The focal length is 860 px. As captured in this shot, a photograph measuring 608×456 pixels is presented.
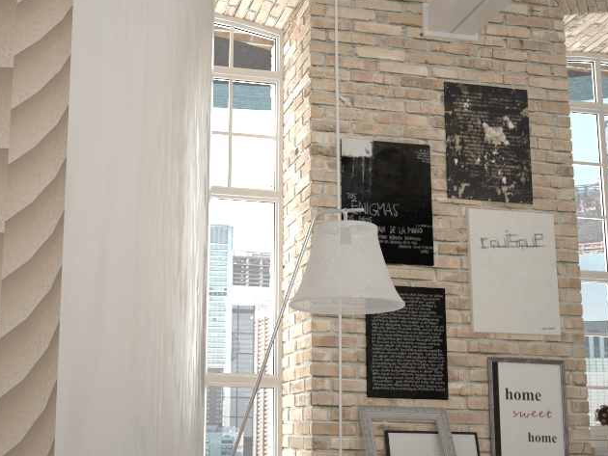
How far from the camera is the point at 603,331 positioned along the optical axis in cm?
648

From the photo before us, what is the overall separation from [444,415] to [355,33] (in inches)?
97.1

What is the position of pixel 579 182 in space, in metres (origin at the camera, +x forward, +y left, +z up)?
(6.71, -2.04, 0.33)

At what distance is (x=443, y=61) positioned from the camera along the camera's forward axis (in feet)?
19.0

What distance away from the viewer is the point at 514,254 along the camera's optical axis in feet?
18.3

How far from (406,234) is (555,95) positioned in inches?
58.6

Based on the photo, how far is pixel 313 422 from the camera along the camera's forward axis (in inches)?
197

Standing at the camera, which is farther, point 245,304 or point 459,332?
point 245,304

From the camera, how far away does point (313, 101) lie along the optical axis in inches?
215

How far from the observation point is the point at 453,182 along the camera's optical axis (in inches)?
220

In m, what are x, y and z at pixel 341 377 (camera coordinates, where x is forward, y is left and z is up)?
(5.09, -0.22, -0.88)

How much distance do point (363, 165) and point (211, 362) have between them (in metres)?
1.61

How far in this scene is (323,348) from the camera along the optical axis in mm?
5121

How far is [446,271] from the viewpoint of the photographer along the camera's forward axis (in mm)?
5455

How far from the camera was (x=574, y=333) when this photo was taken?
5608 millimetres

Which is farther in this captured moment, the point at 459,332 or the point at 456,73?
the point at 456,73

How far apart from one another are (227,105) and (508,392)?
266cm

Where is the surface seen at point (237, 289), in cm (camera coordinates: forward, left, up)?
(576, 44, -42)

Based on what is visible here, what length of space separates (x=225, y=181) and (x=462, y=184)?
61.7 inches

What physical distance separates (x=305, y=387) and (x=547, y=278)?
5.60 ft

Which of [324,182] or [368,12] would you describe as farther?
[368,12]
